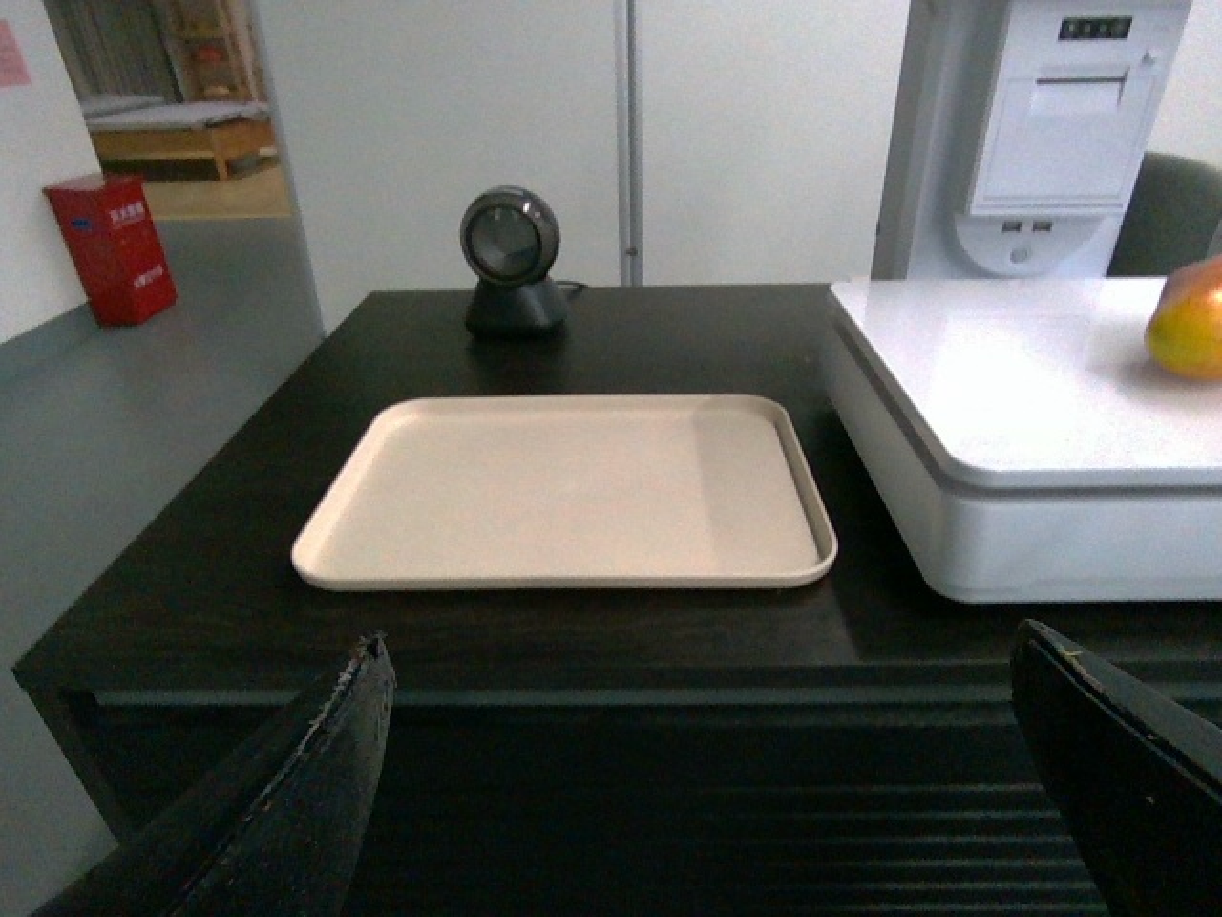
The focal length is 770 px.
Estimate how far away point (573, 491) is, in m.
0.49
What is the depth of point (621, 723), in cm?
36.4
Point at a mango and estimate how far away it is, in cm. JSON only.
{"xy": [1186, 323], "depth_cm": 38.7}
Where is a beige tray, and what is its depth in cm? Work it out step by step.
Location: (634, 491)
Edge pixels: (327, 493), (815, 490)
Span in the image = √((815 − 327)² + (493 − 490)²) = 488 px
Real span ≈ 30.3 cm
Distance from the camera = focal length × real span / span in the image = 770 × 30.3 / 488 = 47.8 cm
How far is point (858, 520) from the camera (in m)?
0.45
